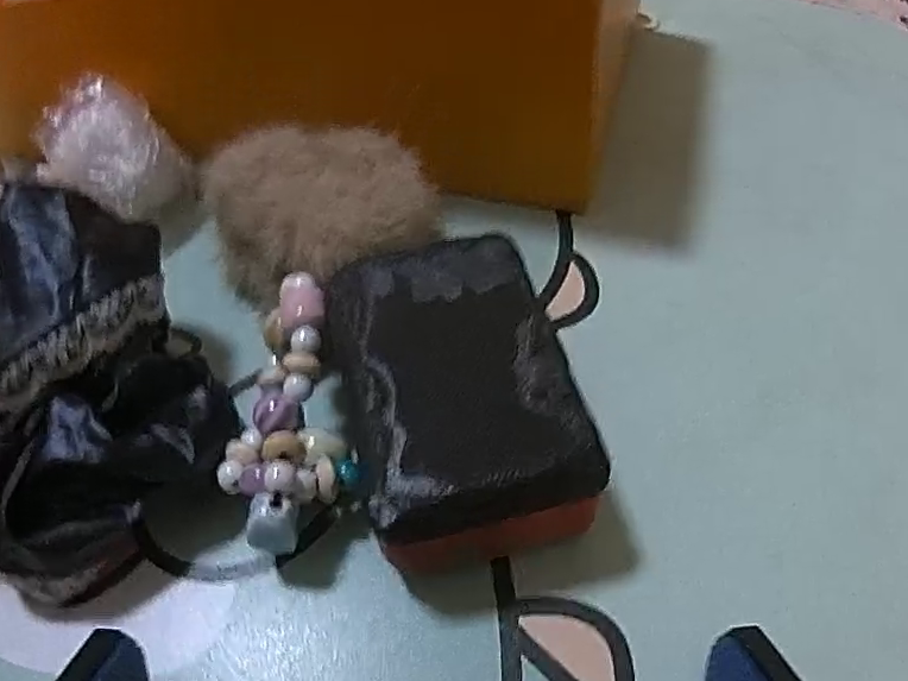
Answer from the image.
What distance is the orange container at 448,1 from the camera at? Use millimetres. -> 137 millimetres
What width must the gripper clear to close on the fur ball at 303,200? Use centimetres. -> 4.7 centimetres
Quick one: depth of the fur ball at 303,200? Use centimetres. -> 14.6 centimetres
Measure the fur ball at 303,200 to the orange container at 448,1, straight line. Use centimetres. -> 5.4 centimetres
